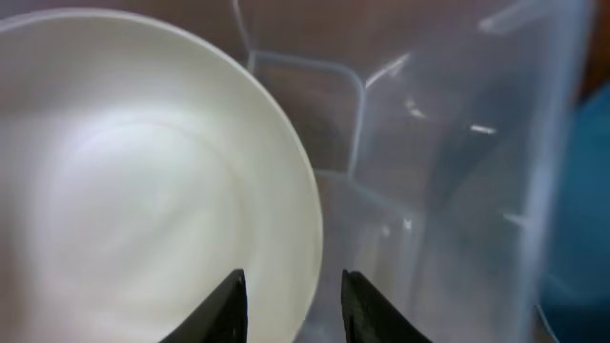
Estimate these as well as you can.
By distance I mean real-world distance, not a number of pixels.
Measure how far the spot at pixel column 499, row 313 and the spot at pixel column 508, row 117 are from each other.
approximately 13.9 cm

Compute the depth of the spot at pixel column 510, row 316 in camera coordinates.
approximately 21.9 cm

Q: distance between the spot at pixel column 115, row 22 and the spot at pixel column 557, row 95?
approximately 27.4 cm

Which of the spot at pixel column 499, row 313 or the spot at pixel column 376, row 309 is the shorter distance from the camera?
the spot at pixel column 376, row 309

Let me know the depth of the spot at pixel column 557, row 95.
approximately 21.5 cm

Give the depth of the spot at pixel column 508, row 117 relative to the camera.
approximately 21.3 cm

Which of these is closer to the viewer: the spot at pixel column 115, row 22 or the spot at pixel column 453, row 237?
the spot at pixel column 115, row 22

